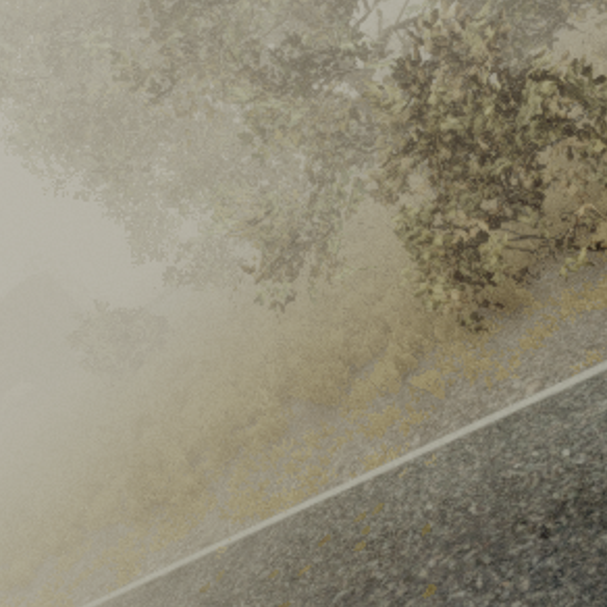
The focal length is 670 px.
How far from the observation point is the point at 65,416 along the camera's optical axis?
2632cm

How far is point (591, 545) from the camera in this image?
435cm

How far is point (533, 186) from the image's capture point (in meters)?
7.70

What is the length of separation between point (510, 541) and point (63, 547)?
10633 mm

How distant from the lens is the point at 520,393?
6798 mm

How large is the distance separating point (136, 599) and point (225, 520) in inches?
58.0

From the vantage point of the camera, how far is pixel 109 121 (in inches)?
559

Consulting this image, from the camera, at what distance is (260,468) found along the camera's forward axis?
9998 millimetres

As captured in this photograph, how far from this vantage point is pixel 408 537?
19.2ft

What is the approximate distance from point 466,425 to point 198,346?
13574mm

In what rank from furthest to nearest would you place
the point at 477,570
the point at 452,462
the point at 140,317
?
1. the point at 140,317
2. the point at 452,462
3. the point at 477,570

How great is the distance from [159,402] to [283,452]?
28.7ft

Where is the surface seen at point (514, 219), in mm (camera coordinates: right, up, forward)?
(2900, 1134, 8854)

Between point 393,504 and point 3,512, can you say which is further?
point 3,512

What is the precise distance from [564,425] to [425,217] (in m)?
2.97

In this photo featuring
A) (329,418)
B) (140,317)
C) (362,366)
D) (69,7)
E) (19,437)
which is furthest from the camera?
(19,437)

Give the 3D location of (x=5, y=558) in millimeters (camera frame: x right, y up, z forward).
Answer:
(-6469, -5622, 15123)

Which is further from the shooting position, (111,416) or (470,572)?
(111,416)

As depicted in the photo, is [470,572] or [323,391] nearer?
[470,572]

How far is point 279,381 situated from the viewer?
12169 millimetres

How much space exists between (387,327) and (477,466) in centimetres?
565

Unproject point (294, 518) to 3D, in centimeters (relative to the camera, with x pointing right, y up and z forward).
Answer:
(-8, -251, 770)
